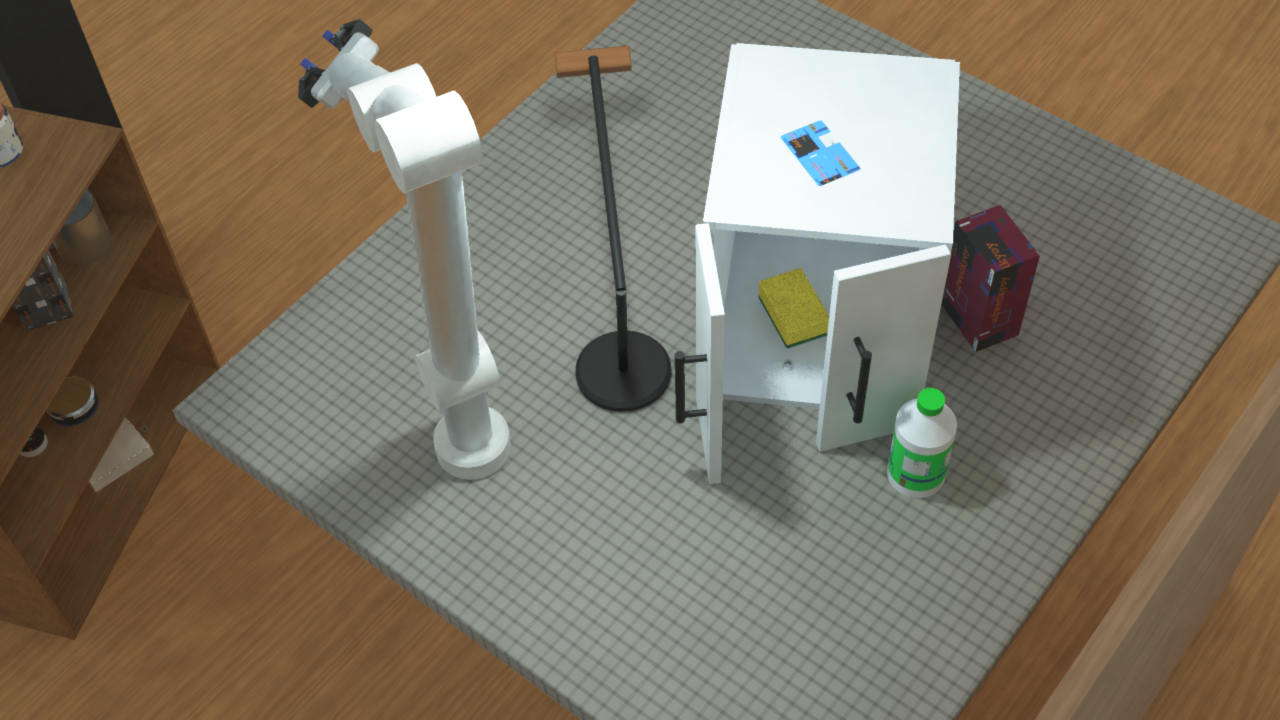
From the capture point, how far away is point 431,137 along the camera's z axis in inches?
55.07

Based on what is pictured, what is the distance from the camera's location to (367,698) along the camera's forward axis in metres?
2.657

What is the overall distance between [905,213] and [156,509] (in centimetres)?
169.8

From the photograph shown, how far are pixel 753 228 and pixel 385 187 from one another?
175.8 centimetres

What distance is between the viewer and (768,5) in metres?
2.401

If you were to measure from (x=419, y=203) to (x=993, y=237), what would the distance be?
0.764 metres

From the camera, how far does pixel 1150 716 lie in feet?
8.524

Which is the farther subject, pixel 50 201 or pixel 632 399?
pixel 50 201

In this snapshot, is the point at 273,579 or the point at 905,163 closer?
the point at 905,163

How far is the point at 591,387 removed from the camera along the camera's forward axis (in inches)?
77.72

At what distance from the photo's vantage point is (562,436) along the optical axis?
6.411 ft

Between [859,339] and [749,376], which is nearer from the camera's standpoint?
[859,339]

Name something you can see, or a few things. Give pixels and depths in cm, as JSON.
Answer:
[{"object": "box", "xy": [989, 277], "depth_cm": 189.9}, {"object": "card", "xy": [820, 153], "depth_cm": 176.9}]

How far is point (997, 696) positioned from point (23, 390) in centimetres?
163.5

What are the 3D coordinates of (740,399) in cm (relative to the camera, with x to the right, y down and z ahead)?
(12.4, 4.9, 197.5)

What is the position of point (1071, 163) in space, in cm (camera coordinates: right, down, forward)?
(59.1, -26.9, 219.5)

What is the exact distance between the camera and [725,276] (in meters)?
2.011

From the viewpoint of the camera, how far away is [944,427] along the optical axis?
1.799 meters
